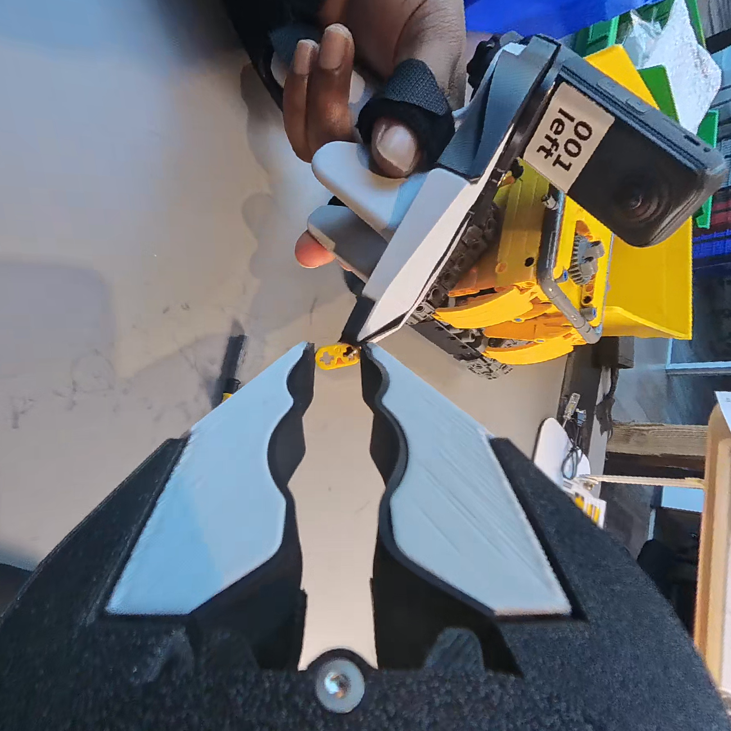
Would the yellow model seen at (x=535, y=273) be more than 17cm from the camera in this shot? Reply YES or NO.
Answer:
YES.
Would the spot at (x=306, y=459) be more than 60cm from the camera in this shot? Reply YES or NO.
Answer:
NO.
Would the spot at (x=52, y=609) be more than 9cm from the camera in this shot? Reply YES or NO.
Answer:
NO.
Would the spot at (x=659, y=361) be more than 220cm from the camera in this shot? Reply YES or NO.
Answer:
YES.
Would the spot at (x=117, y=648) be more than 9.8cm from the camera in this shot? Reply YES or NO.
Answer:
NO.
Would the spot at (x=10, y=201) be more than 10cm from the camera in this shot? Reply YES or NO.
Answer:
YES.
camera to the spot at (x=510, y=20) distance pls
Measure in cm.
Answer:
40.9cm.
